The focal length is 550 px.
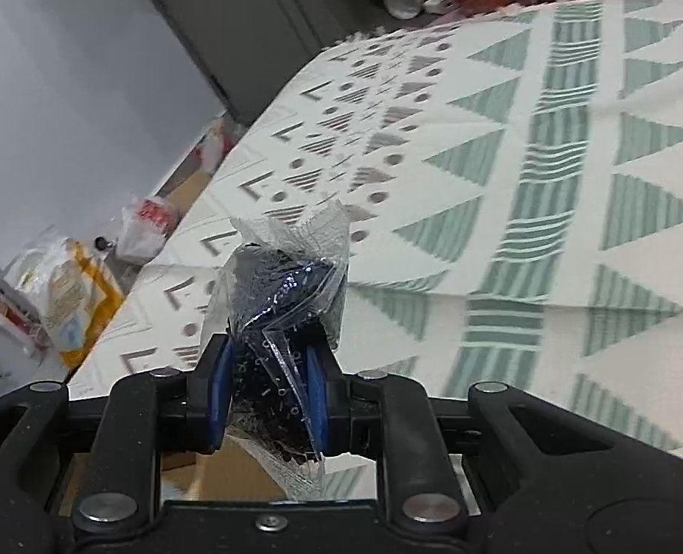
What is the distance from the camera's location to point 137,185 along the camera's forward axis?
149.4cm

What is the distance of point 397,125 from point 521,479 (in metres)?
0.502

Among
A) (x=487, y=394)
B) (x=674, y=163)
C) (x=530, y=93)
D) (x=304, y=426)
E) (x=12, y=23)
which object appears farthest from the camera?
(x=12, y=23)

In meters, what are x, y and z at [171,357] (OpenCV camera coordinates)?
(-0.150, 0.074, 0.473)

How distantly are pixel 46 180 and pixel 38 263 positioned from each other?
25.5 centimetres

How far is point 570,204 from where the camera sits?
0.369 m

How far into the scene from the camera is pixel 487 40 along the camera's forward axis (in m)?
0.554

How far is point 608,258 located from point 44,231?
4.067ft

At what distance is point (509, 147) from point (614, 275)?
17.2 centimetres

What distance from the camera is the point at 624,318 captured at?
29.0 centimetres

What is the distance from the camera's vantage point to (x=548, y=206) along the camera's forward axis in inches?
15.04

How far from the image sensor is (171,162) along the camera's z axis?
1582 millimetres

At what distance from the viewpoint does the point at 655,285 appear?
0.958 feet

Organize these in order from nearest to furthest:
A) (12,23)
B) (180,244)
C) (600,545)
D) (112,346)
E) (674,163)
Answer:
(600,545), (674,163), (112,346), (180,244), (12,23)

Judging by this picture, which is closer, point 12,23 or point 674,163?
point 674,163

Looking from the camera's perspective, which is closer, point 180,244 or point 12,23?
point 180,244

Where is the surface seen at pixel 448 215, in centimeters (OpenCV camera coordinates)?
(8.6, -4.8, 43.2)

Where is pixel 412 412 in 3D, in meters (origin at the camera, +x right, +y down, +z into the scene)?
(0.012, 0.022, 0.088)

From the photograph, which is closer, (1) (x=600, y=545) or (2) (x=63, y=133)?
(1) (x=600, y=545)

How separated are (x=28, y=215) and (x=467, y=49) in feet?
3.818

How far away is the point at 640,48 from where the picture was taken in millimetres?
424

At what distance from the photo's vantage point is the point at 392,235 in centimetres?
45.0

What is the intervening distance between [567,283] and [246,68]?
1.438m
